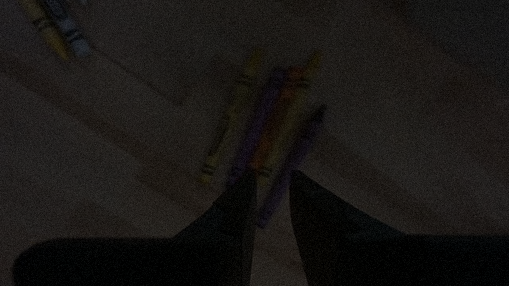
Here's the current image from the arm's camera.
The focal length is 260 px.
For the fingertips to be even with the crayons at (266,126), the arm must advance 58 millimetres.
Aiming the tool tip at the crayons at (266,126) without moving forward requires 2 millimetres to the left and 8 millimetres up.
